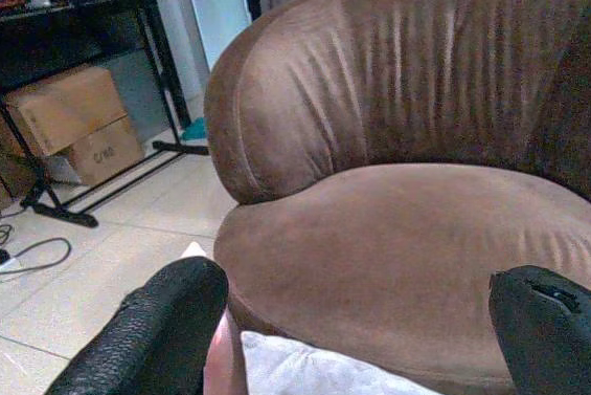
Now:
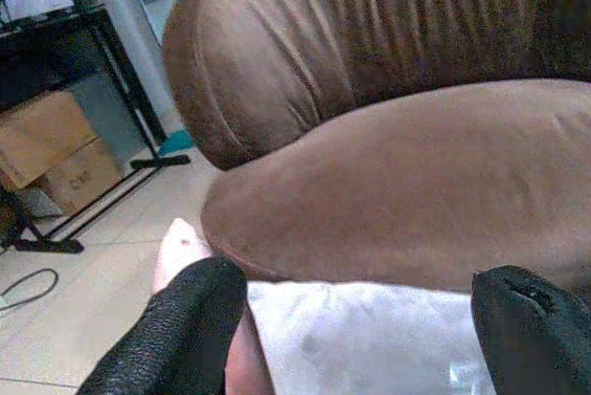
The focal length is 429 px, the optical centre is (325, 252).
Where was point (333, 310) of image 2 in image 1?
[307, 374]
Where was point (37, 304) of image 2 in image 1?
[48, 272]
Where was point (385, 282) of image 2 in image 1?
[353, 356]
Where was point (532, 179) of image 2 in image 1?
[488, 292]
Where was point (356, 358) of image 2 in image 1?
out of view
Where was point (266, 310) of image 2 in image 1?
[255, 358]
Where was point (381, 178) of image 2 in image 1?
[369, 260]
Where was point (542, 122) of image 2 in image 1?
[512, 235]
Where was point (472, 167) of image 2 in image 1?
[444, 268]
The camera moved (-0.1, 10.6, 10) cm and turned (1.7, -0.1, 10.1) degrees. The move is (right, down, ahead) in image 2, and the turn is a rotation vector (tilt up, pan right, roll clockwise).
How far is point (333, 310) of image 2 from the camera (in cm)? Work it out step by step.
Same point in image 1: (307, 374)
Lens distortion: small
With the camera's turn undone = (307, 374) rotated by (-1.7, 0.1, -10.1) degrees = (331, 389)
Parallax in y = 389 − 310 = 79 px
Pixels from centre = 389 − 252 = 137 px
Depth = (focal length × move down − pixels from centre × move ahead) ÷ parallax = (429 × 10.6 − 137 × 10) ÷ 79 = (4547.4 − 1370) ÷ 79 = 3177.4 ÷ 79 = 40.2 cm
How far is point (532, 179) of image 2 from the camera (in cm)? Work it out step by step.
Same point in image 1: (488, 292)
Lens distortion: small
With the camera's turn undone = (488, 292) rotated by (-1.7, 0.1, -10.1) degrees = (495, 275)
Parallax in y = 275 − 179 = 96 px
Pixels from centre = 275 − 252 = 23 px
Depth = (focal length × move down − pixels from centre × move ahead) ÷ parallax = (429 × 10.6 − 23 × 10) ÷ 96 = (4547.4 − 230) ÷ 96 = 4317.4 ÷ 96 = 45.0 cm
